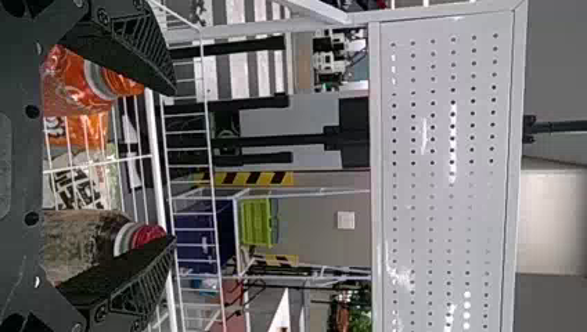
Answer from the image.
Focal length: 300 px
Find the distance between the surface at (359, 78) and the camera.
around 6.20 meters
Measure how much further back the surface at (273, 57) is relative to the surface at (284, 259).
around 0.91 meters
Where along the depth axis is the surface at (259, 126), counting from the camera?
around 2.22 meters
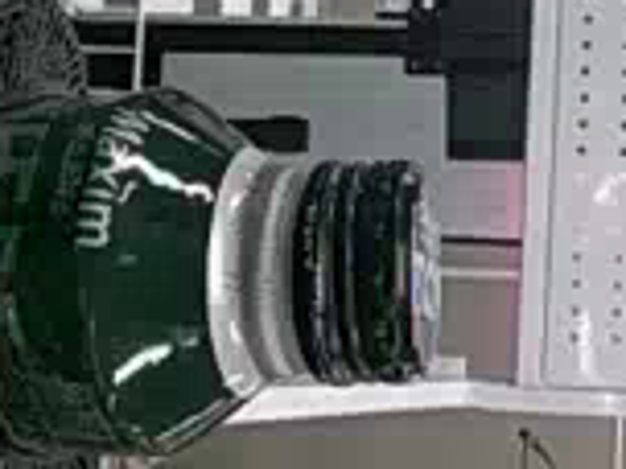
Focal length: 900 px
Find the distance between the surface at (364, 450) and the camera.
around 2.17 meters
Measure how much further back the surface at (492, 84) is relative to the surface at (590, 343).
around 0.98 meters
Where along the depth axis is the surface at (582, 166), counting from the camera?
around 0.52 meters
